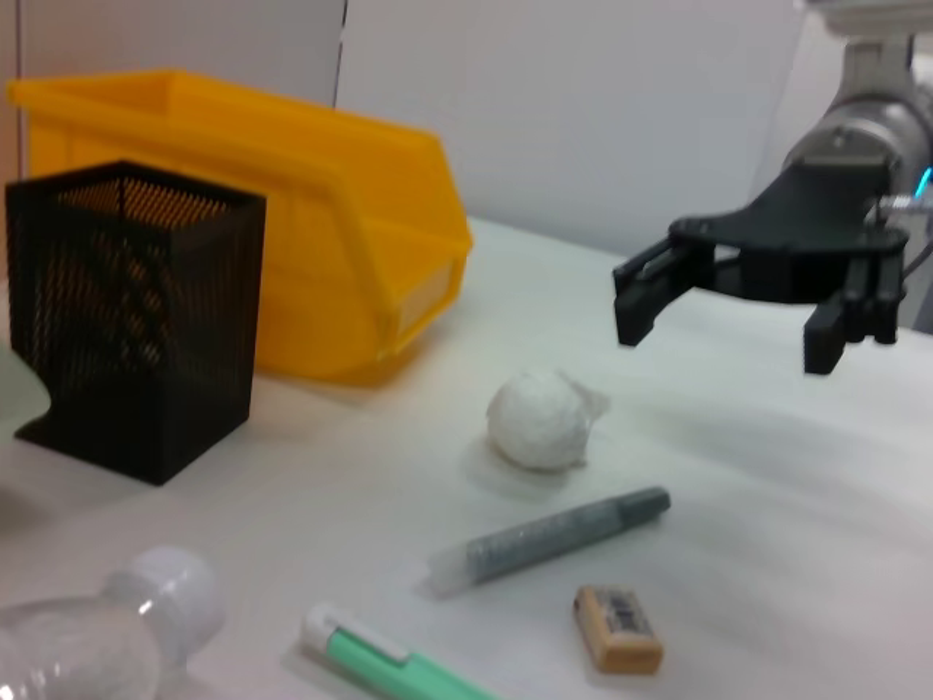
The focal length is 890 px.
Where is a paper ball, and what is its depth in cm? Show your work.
Pixel: (541, 420)
Opposite edges: (520, 466), (566, 373)
Size in pixels = √((566 - 520)² + (466 - 373)²) = 104 px
Real size ≈ 5.0 cm
Depth = focal length · real size / size in pixels = 890 · 5.0 / 104 = 42.8 cm
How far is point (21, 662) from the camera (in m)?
0.213
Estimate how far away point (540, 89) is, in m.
0.828
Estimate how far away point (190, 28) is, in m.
0.627
